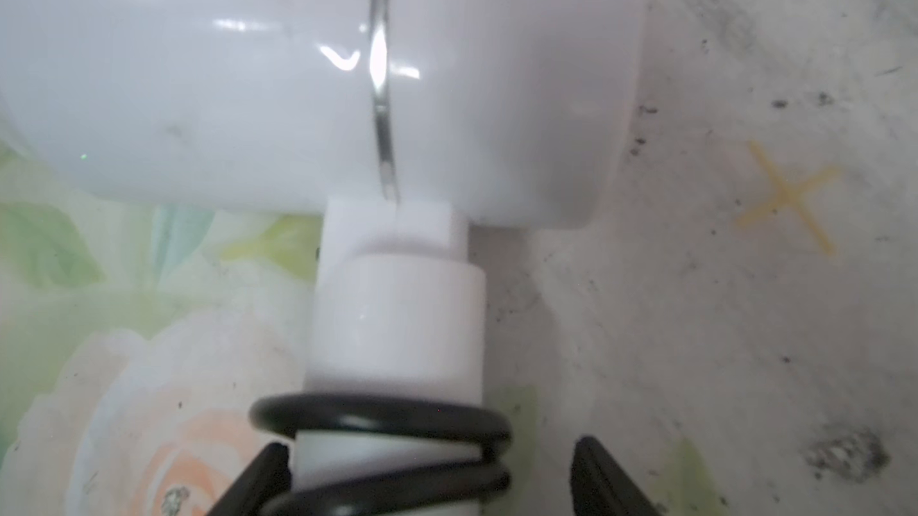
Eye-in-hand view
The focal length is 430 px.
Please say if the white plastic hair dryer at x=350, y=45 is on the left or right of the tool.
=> Left.
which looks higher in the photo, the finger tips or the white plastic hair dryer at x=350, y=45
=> The white plastic hair dryer at x=350, y=45.
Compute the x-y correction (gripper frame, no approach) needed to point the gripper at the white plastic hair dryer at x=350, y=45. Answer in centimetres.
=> Left 1.3 centimeters / up 8.0 centimeters.
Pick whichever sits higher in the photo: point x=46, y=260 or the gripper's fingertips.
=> Point x=46, y=260.
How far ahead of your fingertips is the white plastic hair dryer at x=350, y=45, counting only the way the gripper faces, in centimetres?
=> 0.8 centimeters.
